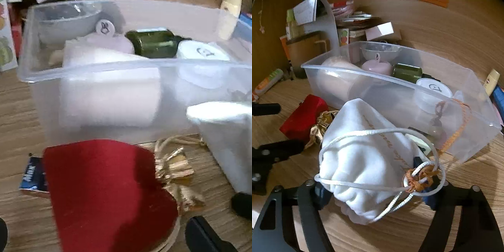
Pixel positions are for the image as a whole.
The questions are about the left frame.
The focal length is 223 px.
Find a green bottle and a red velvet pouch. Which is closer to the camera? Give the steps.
Green bottle: at (151, 40), depth ≈ 21.1 cm
Red velvet pouch: at (108, 197), depth ≈ 12.4 cm
Depths: 12.4 < 21.1
Answer: red velvet pouch
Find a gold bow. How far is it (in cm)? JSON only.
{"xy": [177, 168], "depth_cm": 12.6}
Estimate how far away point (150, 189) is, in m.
0.124
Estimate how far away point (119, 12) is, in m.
0.219
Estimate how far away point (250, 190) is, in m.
0.127
